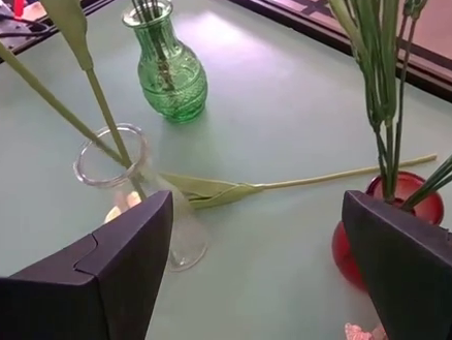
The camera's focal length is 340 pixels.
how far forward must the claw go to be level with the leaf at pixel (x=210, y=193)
18.7 cm.
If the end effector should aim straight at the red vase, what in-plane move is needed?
Right: 9.8 cm, down: 4.2 cm.
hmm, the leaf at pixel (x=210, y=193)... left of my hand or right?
Left.
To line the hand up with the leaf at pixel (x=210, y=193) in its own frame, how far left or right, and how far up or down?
Left: 3.5 cm, down: 9.3 cm.
